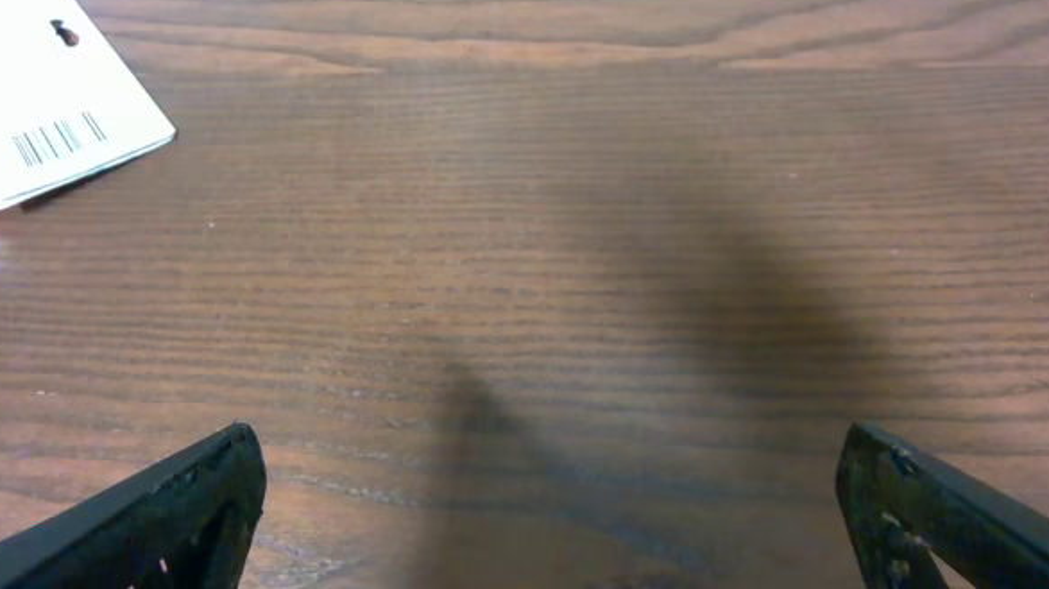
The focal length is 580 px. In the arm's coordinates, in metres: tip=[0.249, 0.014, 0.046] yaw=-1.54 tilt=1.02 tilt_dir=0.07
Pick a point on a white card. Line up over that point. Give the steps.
White card: pixel (70, 117)
Spot straight below the gripper: (557, 539)
Gap right in the picture ~ -0.191 m
Gap up in the picture ~ 0.153 m
Picture right, in the arm's axes = (cos(yaw), sin(yaw)) = (cos(-1.54), sin(-1.54)) = (0.031, -1.000)
Picture up, in the arm's axes = (-sin(yaw), cos(yaw)) = (1.000, 0.031)
Move = gap right * picture right + gap up * picture up = -0.191 * (0.031, -1.000) + 0.153 * (1.000, 0.031) = (0.147, 0.196) m
Target = tip + move = (0.249, 0.014) + (0.147, 0.196) = (0.396, 0.210) m
Length of the move = sqrt(0.147**2 + 0.196**2) = 0.245 m
Lined up before moving (within 0.02 m)? 0.245 >= 0.02, so no
